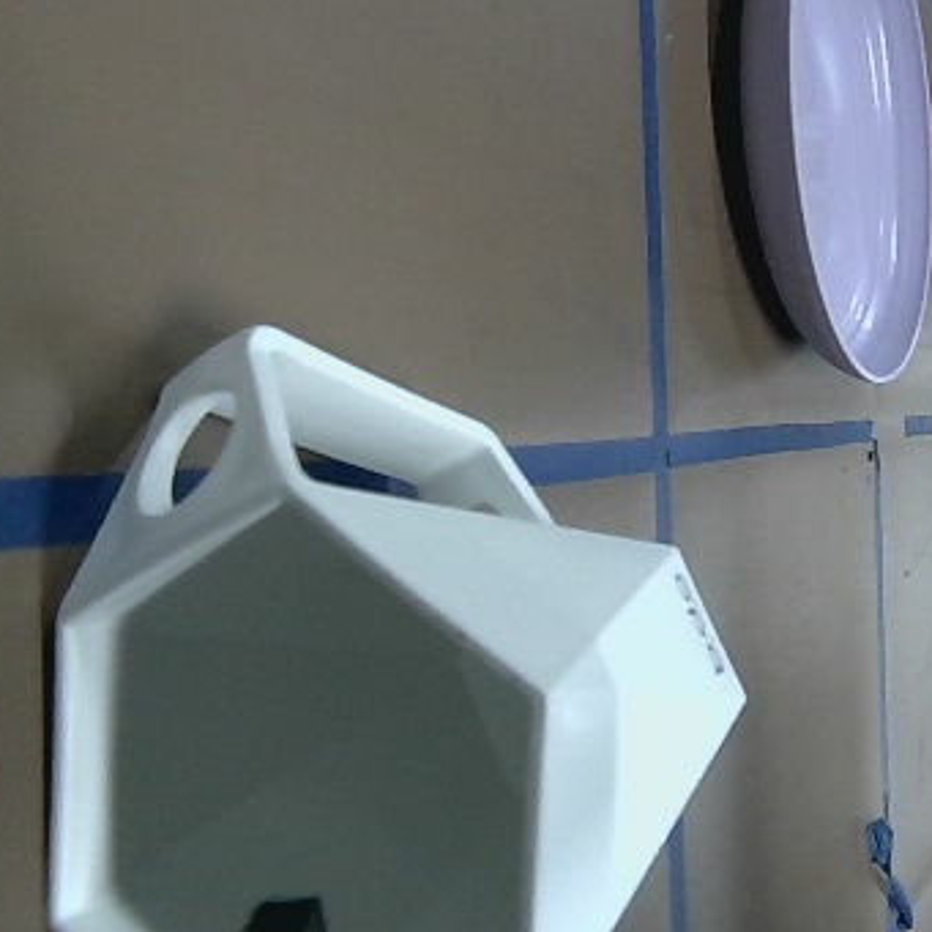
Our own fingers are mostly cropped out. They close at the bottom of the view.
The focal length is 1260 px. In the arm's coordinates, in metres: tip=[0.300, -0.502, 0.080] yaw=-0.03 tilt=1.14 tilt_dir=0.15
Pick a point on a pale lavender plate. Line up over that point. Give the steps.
Pale lavender plate: at (837, 91)
Spot straight below the gripper: (621, 899)
Gap right in the picture ≈ 0.336 m
Gap up in the picture ≈ 0.225 m
Picture right, in the arm's axes = (cos(yaw), sin(yaw)) = (cos(-0.03), sin(-0.03)) = (1.000, -0.030)
Picture up, in the arm's axes = (-sin(yaw), cos(yaw)) = (0.030, 1.000)
Move = gap right × picture right + gap up × picture up = 0.336 × (1.000, -0.030) + 0.225 × (0.030, 1.000) = (0.343, 0.215) m
New position = tip + move = (0.300, -0.502) + (0.343, 0.215) = (0.643, -0.287) m
Distance to move = √(0.343² + 0.215²) = 0.405 m
Lined up before moving (within 0.02 m)? 0.405 ≥ 0.02, so no
